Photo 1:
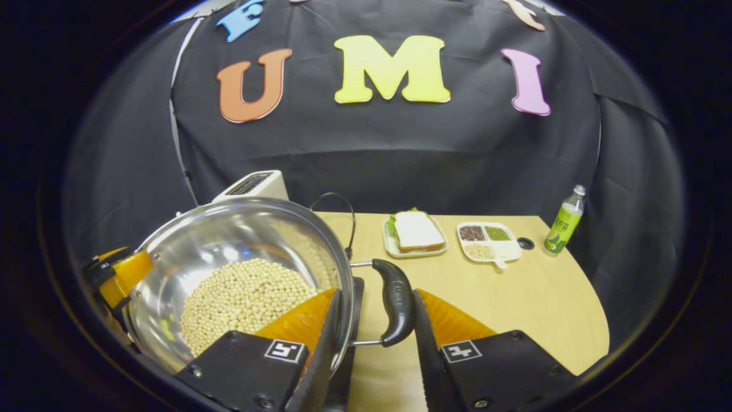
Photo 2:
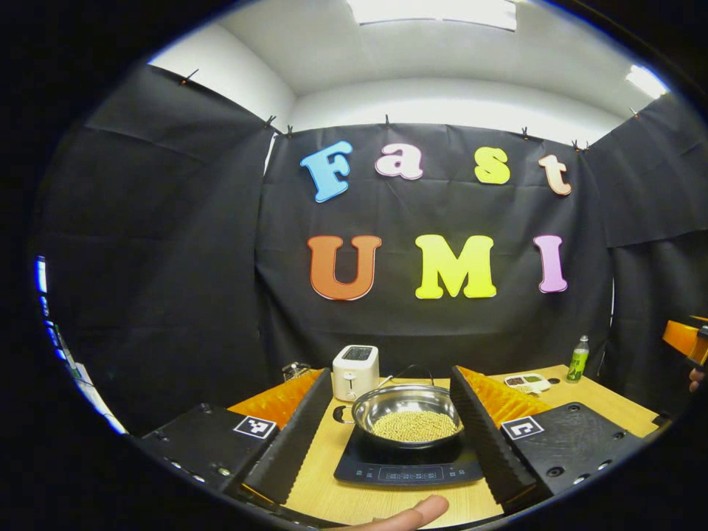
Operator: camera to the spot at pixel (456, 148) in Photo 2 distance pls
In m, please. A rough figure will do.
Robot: ~0.98 meters
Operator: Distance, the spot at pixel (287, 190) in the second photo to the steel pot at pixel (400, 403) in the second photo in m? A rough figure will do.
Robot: ~1.08 meters
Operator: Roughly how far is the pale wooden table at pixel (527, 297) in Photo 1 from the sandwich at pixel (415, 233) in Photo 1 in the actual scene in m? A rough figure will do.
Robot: ~0.32 meters
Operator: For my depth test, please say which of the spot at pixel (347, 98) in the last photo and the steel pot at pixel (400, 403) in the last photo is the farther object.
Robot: the spot at pixel (347, 98) in the last photo
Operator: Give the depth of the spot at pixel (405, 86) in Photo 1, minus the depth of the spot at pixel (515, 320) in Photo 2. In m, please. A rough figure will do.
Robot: -0.23 meters
